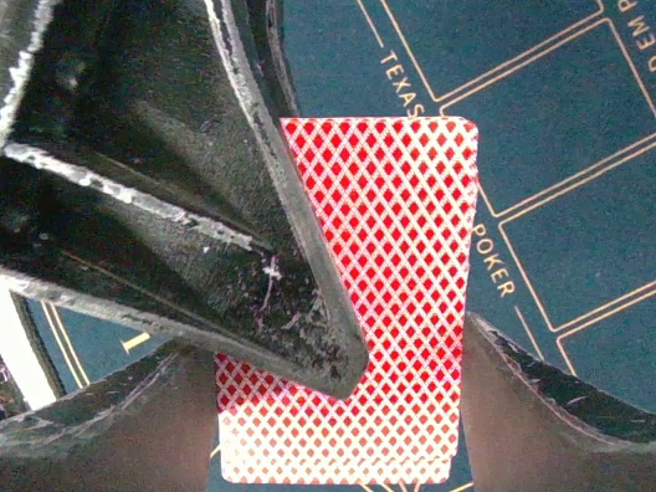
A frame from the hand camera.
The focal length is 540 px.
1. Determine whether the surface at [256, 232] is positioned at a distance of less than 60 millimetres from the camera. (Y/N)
N
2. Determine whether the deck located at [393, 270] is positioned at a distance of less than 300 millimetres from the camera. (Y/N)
Y
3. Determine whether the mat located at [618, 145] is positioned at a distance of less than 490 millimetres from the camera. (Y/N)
Y
